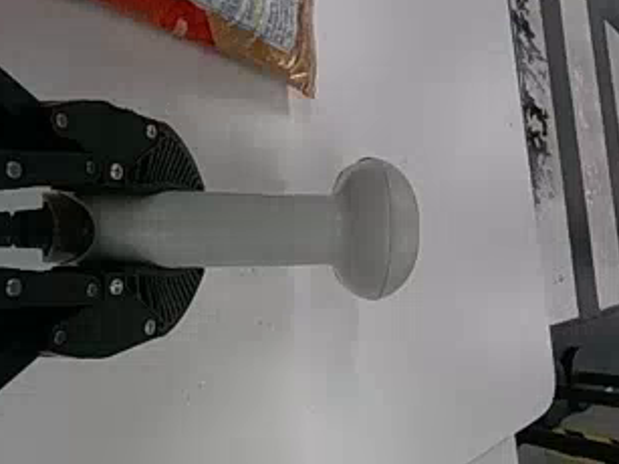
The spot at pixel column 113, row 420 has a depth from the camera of 21 centimetres.
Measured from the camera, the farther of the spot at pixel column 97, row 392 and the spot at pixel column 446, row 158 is the spot at pixel column 446, row 158.
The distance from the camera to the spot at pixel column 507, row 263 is 44 centimetres.
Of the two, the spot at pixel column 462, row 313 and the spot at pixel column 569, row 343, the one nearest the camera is the spot at pixel column 462, row 313.
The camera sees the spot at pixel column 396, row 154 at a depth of 35 centimetres.
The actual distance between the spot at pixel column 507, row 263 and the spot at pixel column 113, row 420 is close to 38 centimetres.
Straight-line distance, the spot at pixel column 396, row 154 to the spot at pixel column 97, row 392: 26 centimetres.
